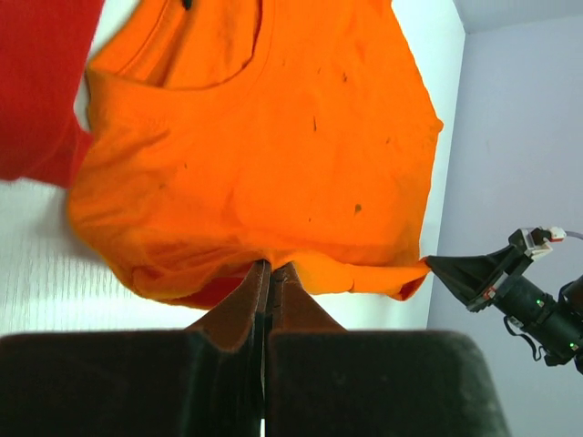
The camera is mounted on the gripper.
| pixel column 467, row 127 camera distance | 81 cm |
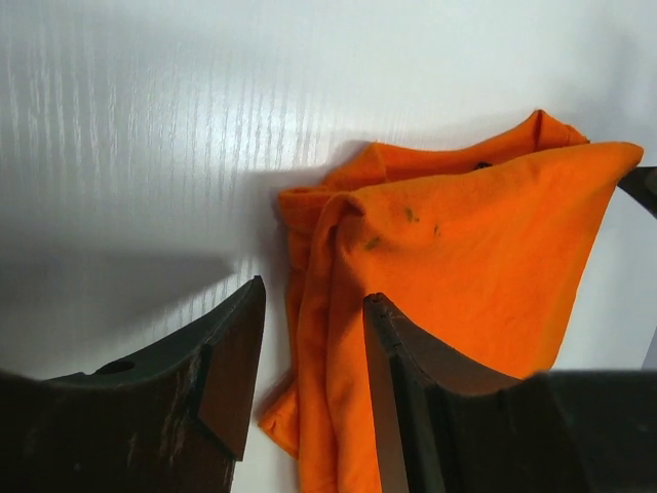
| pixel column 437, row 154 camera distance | 20 cm |
